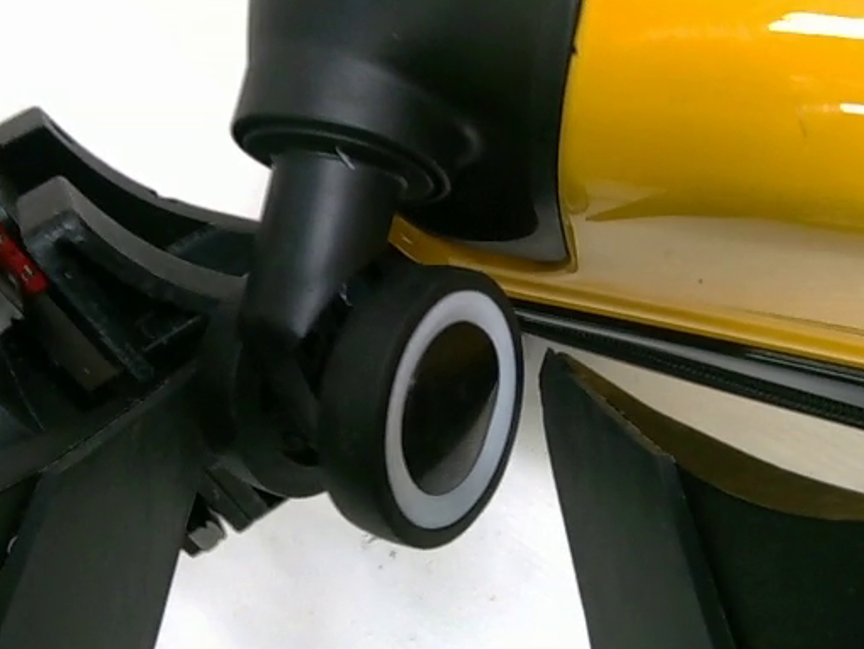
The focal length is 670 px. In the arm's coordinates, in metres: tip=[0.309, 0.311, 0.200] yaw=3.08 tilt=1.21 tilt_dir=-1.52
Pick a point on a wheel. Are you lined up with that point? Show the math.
Wheel: at (423, 379)
Where the gripper would land if it went straight down: (507, 439)
Error right in the picture ~ 0.015 m, ignoring height (the point only appears left of the landing spot because of the viewpoint)
Error up in the picture ~ -0.006 m, ignoring height (the point only appears above the landing spot because of the viewpoint)
Picture right, in the arm's axes = (cos(yaw), sin(yaw)) = (cos(3.08), sin(3.08)) = (-0.998, 0.062)
Picture up, in the arm's axes = (-sin(yaw), cos(yaw)) = (-0.062, -0.998)
Move = error right * picture right + error up * picture up = 0.015 * (-0.998, 0.062) + (-0.006) * (-0.062, -0.998) = (-0.015, 0.007) m
Target = tip + move = (0.309, 0.311) + (-0.015, 0.007) = (0.294, 0.318) m
Distance to move = sqrt((-0.015)**2 + 0.007**2) = 0.017 m
Lined up (within 0.02 m)? 0.017 < 0.02, so yes
